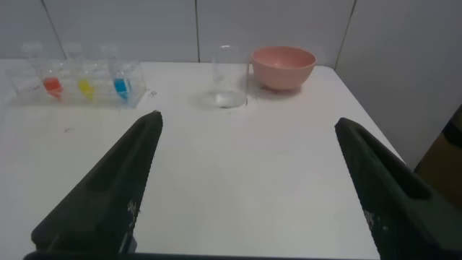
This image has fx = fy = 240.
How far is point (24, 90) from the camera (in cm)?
55.3
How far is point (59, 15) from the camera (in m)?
0.625
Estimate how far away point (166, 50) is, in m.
0.672
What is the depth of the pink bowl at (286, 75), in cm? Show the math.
Real size ≈ 12.5 cm
Opposite edges: (253, 68), (312, 68)
Size in the image = 312 - 253 = 59 px
Distance from the camera = focal length · real size / size in the image = 240 · 12.5 / 59 = 50.8 cm
